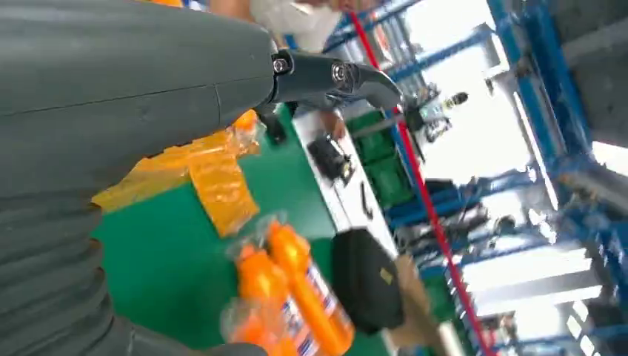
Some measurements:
Question: Find the depth of the surface at (199, 144).
A. 20.1 inches B. 34.8 inches
Answer: A. 20.1 inches

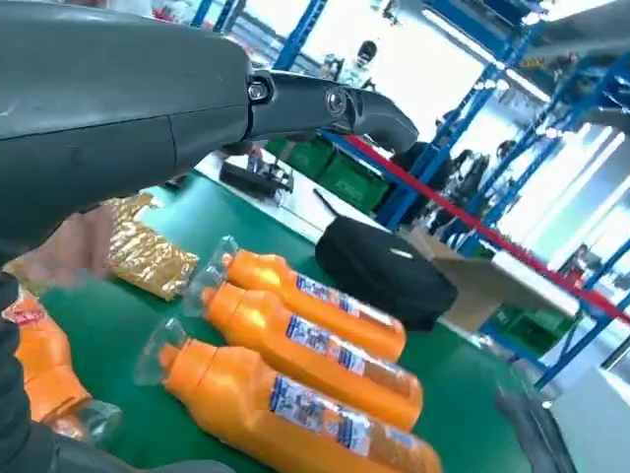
Question: Find the depth of the surface at (236, 165).
A. 53.1 inches B. 76.4 inches C. 36.9 inches D. 25.6 inches
Answer: C. 36.9 inches

